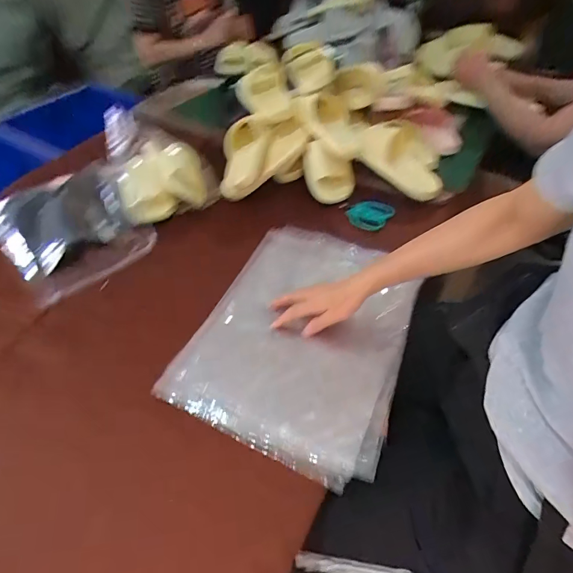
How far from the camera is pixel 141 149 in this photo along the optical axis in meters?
0.99

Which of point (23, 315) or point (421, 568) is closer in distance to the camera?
point (421, 568)

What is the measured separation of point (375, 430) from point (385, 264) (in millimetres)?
226

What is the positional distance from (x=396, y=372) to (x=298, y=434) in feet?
0.56

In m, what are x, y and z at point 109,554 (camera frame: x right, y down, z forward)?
(-0.228, 0.346, 0.490)

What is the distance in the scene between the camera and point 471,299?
1.808 ft

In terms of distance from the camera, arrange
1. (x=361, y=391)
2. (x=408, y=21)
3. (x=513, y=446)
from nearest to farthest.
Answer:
(x=513, y=446) → (x=361, y=391) → (x=408, y=21)

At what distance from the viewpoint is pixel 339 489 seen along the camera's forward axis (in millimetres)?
462

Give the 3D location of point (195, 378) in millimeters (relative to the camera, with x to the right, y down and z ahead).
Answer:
(-134, 135, 559)

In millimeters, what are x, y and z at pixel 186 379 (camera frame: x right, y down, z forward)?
(-146, 137, 558)

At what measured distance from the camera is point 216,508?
1.749 ft

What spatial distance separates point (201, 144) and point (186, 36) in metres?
0.68

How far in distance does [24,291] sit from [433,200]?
84.8 cm

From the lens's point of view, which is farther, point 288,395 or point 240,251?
point 240,251

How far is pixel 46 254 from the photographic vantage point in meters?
0.70

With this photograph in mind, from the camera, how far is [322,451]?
1.613ft

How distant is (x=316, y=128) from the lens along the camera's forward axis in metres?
0.88

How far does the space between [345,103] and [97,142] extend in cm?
75.2

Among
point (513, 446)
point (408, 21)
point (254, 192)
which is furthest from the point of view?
point (408, 21)

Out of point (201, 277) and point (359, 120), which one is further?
point (359, 120)

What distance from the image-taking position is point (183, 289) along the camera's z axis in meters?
0.78

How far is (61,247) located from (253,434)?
49.2 cm

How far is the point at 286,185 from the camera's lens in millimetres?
907
